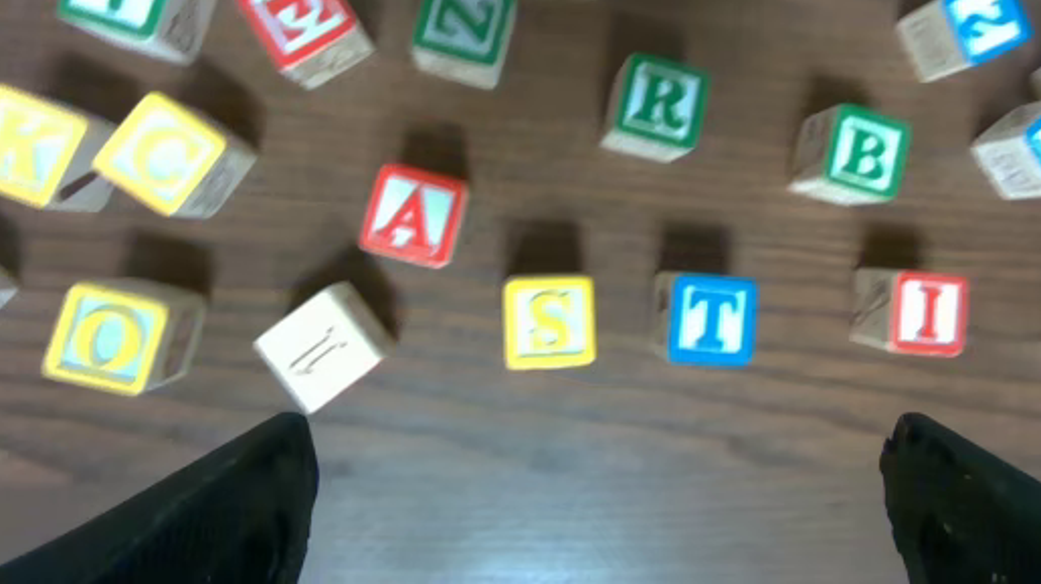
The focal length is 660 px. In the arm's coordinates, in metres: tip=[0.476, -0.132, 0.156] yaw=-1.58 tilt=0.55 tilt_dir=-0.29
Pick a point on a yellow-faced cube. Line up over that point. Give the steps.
Yellow-faced cube: pixel (546, 300)
Spot straight below the gripper: (527, 347)
Offset right in the image ≈ 0.006 m
Offset up in the image ≈ 0.016 m
Image right, in the arm's axes = (cos(yaw), sin(yaw)) = (cos(-1.58), sin(-1.58)) = (-0.009, -1.000)
Image up, in the arm's axes = (-sin(yaw), cos(yaw)) = (1.000, -0.009)
Move = offset right × image right + offset up × image up = 0.006 × (-0.009, -1.000) + 0.016 × (1.000, -0.009) = (0.016, -0.006) m
Target = tip + move = (0.476, -0.132) + (0.016, -0.006) = (0.492, -0.138) m
Distance to move = √(0.016² + (-0.006)²) = 0.017 m
Lined up already (within 0.02 m)? 0.017 < 0.02, so yes
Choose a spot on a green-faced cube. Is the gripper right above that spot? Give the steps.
Green-faced cube: pixel (854, 142)
Spot straight below the gripper: (527, 347)
Offset right in the image ≈ 0.118 m
Offset up in the image ≈ 0.074 m
Image right, in the arm's axes = (cos(yaw), sin(yaw)) = (cos(-1.58), sin(-1.58)) = (-0.009, -1.000)
Image up, in the arm's axes = (-sin(yaw), cos(yaw)) = (1.000, -0.009)
Move = offset right × image right + offset up × image up = 0.118 × (-0.009, -1.000) + 0.074 × (1.000, -0.009) = (0.073, -0.119) m
Target = tip + move = (0.476, -0.132) + (0.073, -0.119) = (0.549, -0.251) m
Distance to move = √(0.073² + (-0.119)²) = 0.140 m
Lined up (within 0.02 m)? 0.140 ≥ 0.02, so no
